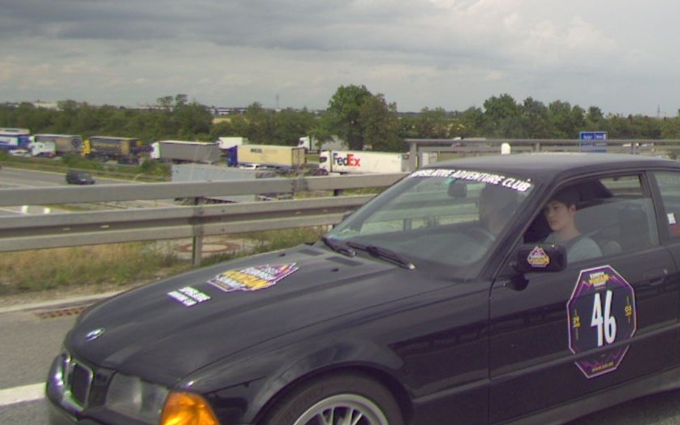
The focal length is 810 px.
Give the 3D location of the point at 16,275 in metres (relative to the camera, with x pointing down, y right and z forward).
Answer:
(0.53, -2.97, 8.49)

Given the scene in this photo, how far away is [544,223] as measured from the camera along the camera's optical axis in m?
4.77

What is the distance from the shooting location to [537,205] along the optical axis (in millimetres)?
5329

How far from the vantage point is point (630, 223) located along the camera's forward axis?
16.9 ft

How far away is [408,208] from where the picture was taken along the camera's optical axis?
4751 mm

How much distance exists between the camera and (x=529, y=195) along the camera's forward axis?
15.8 ft

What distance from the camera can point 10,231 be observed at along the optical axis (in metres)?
7.80

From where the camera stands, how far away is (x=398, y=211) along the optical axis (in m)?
4.69

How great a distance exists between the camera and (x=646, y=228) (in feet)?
16.2

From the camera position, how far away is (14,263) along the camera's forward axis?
935cm
